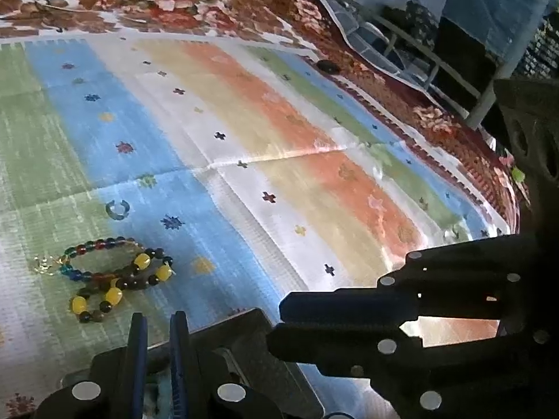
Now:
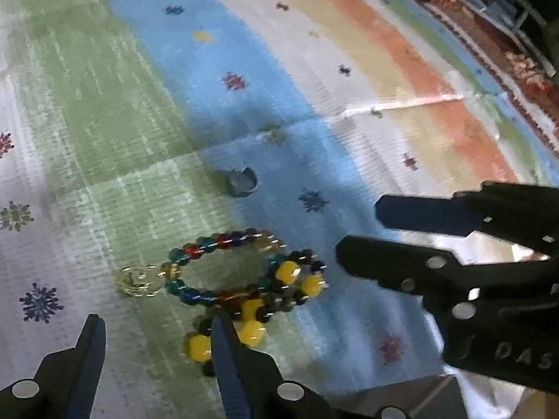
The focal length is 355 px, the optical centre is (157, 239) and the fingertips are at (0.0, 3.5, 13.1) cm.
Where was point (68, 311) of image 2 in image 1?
out of view
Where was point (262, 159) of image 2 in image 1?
[136, 196]
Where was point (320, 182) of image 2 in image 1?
[179, 211]
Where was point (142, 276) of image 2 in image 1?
[46, 263]
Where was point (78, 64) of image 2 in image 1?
[19, 135]
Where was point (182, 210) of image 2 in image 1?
[75, 226]
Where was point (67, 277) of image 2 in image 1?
out of view
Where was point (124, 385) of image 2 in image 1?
[26, 325]
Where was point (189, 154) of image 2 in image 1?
[84, 192]
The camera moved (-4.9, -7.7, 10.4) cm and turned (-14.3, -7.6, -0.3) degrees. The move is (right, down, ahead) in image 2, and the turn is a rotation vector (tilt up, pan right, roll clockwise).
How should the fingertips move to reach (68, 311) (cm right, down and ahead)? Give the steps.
In image 1: out of view, so can't triangulate
Depth: about 18.4 cm
Right of the camera: about -4.8 cm
Down from the camera: about 3.8 cm
From the fingertips = (right, down, depth) - fingertips = (-4.8, 3.8, 18.4) - (0.0, 3.5, 13.1) = (-4.8, 0.3, 5.3) cm
Between the fingers? no
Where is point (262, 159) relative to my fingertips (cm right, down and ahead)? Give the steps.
In image 1: (136, 196)
Lens distortion: too large to triangulate
Depth: about 23.9 cm
Right of the camera: about 7.4 cm
Down from the camera: about -5.7 cm
From the fingertips = (right, down, depth) - fingertips = (7.4, -5.7, 23.9) - (0.0, 3.5, 13.1) = (7.4, -9.2, 10.8) cm
Between the fingers? no
